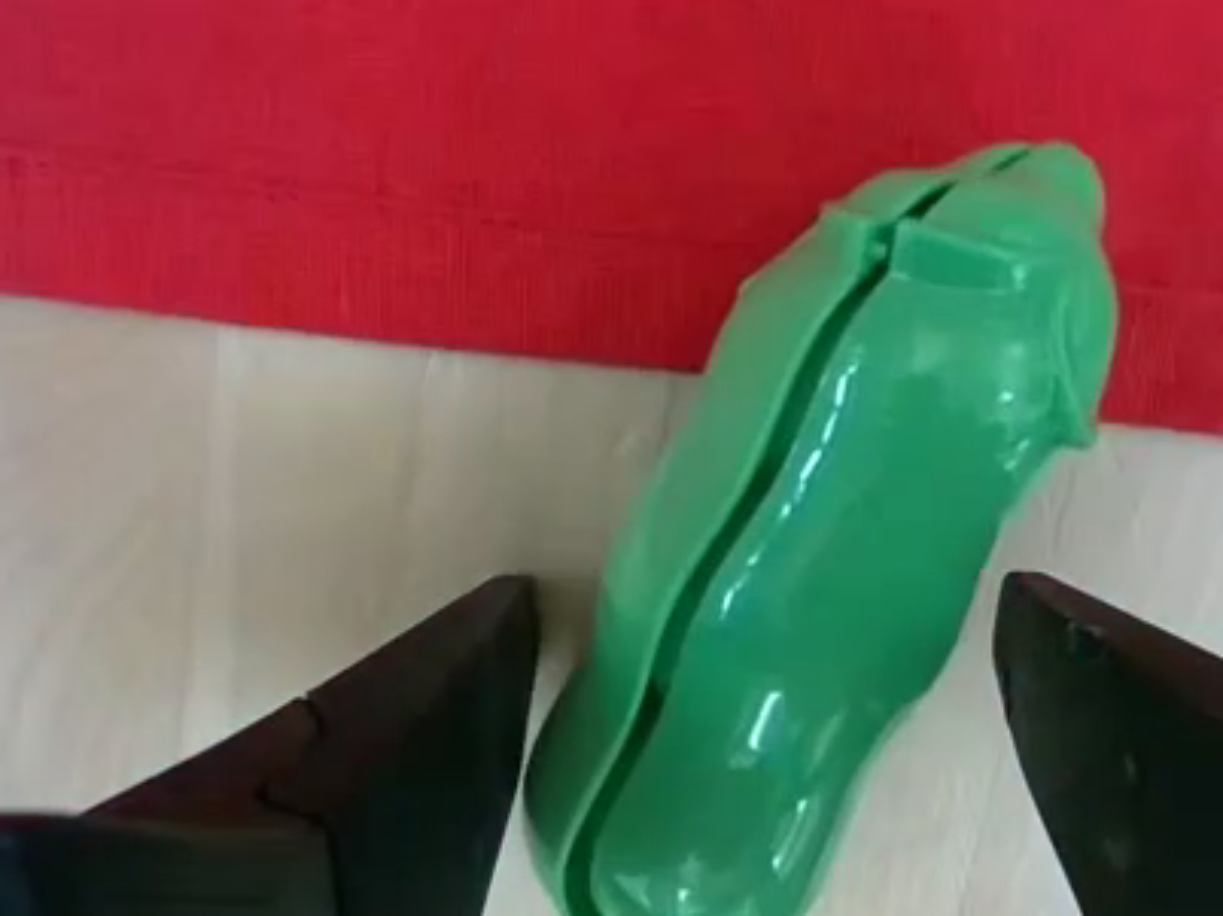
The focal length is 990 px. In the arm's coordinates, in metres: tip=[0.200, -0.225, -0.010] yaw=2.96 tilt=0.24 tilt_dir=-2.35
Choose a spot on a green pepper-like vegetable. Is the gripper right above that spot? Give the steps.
Green pepper-like vegetable: at (838, 546)
Spot straight below the gripper: (737, 617)
Error right in the picture ≈ 0.001 m
Error up in the picture ≈ 0.014 m
Picture right, in the arm's axes = (cos(yaw), sin(yaw)) = (cos(2.96), sin(2.96)) = (-0.984, 0.181)
Picture up, in the arm's axes = (-sin(yaw), cos(yaw)) = (-0.181, -0.984)
Move = error right × picture right + error up × picture up = 0.001 × (-0.984, 0.181) + 0.014 × (-0.181, -0.984) = (-0.004, -0.014) m
New position = tip + move = (0.200, -0.225) + (-0.004, -0.014) = (0.196, -0.239) m
Distance to move = √((-0.004)² + (-0.014)²) = 0.015 m
Lined up (within 0.02 m)? 0.015 < 0.02, so yes
